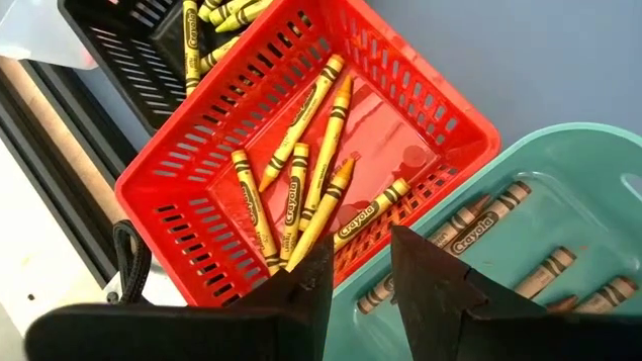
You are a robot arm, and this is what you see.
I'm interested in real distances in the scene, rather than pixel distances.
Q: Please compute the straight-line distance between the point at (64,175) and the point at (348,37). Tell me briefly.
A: About 233 millimeters, straight-line.
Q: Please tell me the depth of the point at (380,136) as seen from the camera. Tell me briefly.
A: Roughly 184 millimeters.
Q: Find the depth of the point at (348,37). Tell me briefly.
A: Roughly 165 millimeters.
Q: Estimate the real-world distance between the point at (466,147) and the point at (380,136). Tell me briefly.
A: Just about 55 millimeters.
